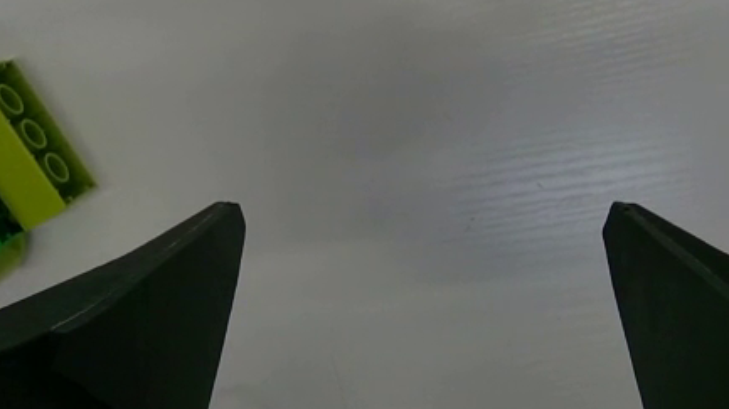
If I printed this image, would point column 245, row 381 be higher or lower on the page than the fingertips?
Lower
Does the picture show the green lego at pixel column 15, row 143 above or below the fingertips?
Above
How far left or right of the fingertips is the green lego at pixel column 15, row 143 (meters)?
Left by 0.158 m
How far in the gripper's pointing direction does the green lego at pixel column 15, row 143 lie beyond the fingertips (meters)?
0.079 m
